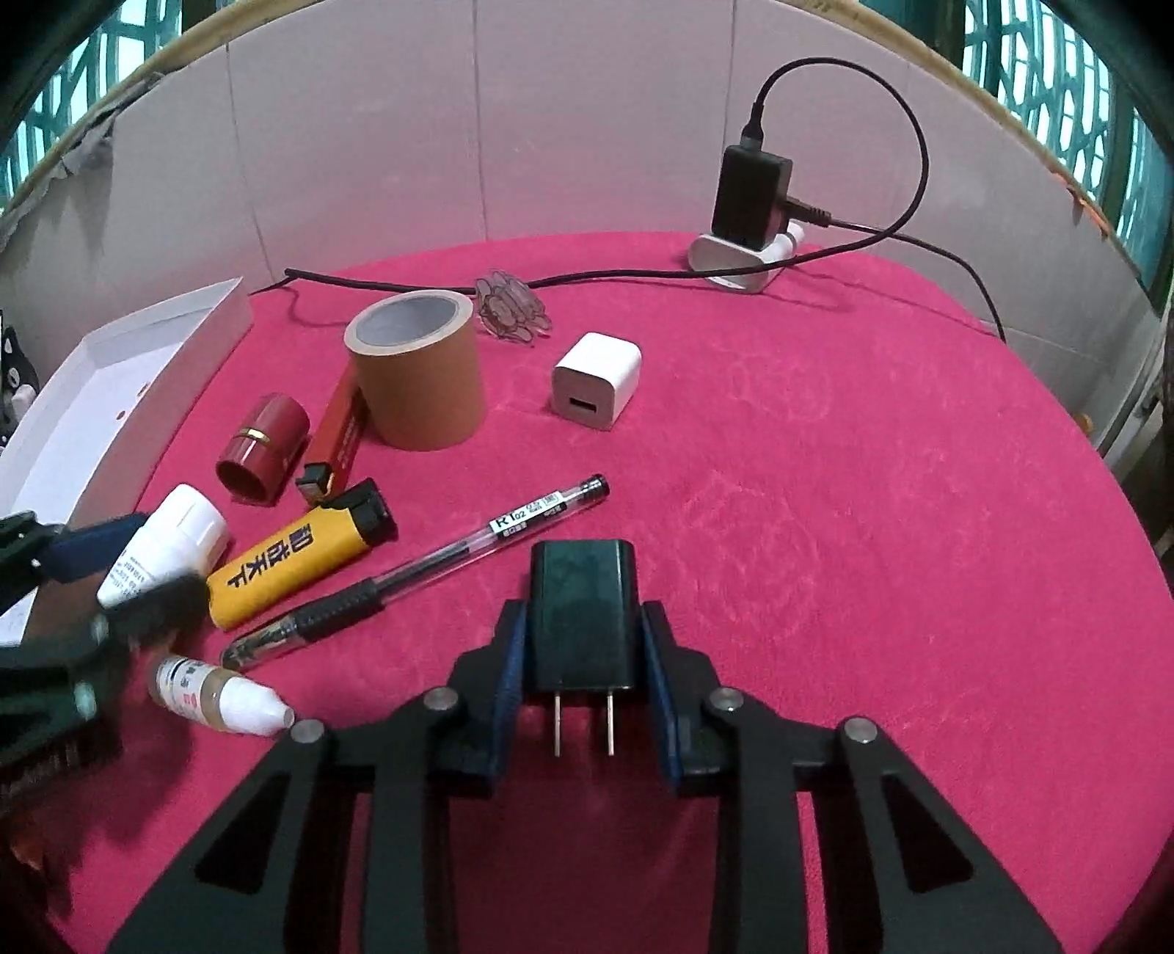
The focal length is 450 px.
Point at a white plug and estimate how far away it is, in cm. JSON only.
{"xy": [593, 382], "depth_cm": 16.6}
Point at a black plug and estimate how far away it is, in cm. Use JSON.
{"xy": [585, 657], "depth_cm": 9.8}
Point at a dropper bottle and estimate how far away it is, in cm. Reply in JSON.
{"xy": [250, 713], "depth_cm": 9.2}
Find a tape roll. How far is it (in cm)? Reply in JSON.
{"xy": [413, 346], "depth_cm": 13.7}
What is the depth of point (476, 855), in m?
0.087
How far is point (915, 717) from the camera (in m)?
0.104
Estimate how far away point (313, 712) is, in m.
0.108
